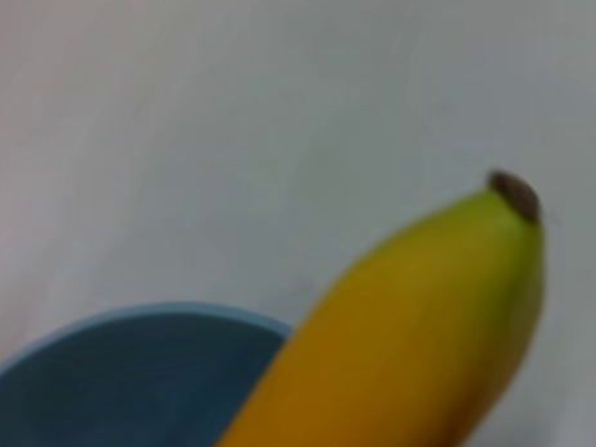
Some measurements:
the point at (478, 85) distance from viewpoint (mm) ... 273
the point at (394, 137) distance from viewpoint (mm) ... 273
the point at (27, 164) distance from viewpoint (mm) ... 312
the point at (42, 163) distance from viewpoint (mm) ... 310
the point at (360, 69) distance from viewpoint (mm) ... 290
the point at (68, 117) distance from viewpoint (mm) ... 318
